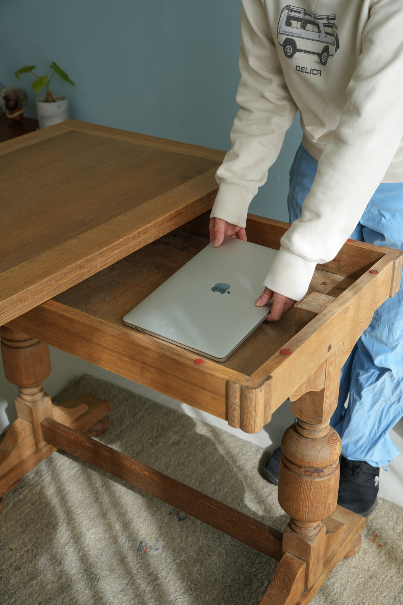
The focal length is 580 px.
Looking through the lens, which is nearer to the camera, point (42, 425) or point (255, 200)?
point (42, 425)

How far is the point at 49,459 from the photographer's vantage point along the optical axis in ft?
4.69

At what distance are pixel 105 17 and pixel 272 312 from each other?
178 centimetres

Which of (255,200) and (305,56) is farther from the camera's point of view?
(255,200)

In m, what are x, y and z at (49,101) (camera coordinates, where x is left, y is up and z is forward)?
(0.64, 0.84, 2.45)

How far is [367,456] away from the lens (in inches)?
50.8

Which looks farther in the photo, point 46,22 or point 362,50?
point 46,22

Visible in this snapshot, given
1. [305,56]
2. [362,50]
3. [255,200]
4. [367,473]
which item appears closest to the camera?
[362,50]

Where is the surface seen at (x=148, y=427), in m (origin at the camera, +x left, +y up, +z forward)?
(0.14, -0.33, 1.51)

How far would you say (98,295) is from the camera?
100 cm

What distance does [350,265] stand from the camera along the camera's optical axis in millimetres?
989

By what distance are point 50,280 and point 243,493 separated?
76 cm

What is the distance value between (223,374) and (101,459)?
0.63 meters

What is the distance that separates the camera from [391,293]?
95 cm

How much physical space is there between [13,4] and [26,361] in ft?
6.11

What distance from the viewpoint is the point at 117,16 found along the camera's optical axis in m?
2.17

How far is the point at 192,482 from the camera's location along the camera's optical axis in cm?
134

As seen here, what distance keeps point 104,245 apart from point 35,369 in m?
0.54

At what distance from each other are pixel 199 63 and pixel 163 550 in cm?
159

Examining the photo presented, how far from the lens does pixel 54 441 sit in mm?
1335

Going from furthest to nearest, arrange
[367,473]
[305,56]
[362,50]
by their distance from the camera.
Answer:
[367,473]
[305,56]
[362,50]

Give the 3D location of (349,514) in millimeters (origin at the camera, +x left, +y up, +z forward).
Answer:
(-303, -434, 1192)

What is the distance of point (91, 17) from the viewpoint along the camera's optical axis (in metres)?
2.25
